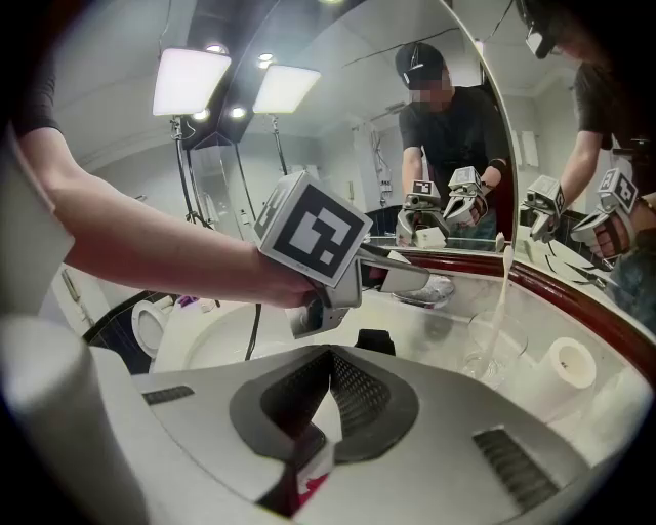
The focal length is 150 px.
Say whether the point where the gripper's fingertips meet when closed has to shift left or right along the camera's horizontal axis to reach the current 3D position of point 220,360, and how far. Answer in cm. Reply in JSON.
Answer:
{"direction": "left", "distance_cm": 32.6}

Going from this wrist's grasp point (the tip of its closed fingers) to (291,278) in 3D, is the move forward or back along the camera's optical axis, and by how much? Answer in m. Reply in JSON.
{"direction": "forward", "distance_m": 0.032}

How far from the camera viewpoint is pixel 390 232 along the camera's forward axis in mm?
2378

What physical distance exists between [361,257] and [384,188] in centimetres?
235.2

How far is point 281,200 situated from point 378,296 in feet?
1.13

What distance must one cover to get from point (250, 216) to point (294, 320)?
1636 mm

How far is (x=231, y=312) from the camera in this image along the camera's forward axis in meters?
0.47

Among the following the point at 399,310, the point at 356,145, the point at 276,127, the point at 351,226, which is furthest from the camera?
the point at 356,145

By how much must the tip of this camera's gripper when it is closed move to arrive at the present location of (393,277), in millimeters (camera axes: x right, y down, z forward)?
(70, -42, 45)

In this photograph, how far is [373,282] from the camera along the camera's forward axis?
0.493 ft

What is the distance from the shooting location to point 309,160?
178.6cm

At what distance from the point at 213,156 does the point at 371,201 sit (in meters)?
1.87

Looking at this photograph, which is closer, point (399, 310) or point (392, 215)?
point (399, 310)

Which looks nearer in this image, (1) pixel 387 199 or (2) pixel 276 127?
(2) pixel 276 127

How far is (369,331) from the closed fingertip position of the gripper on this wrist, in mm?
166

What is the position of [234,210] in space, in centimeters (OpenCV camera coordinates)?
(-98.5, -57.1, 136.4)

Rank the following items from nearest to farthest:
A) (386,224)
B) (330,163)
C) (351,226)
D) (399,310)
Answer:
(351,226), (399,310), (330,163), (386,224)

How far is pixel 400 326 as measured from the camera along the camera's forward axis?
0.929ft

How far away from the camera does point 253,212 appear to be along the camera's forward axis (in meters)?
1.46

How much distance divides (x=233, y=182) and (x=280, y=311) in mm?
1539

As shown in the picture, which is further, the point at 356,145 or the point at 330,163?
the point at 330,163

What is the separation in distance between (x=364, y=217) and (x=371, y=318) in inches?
10.57

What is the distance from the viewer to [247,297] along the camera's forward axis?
133mm

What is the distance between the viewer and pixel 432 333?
0.24 metres

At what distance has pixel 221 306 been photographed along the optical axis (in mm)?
519

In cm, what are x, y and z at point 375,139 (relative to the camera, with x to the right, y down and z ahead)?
(62.3, -179.0, 176.8)

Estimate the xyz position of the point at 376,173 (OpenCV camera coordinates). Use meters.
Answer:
(0.637, -1.312, 1.932)
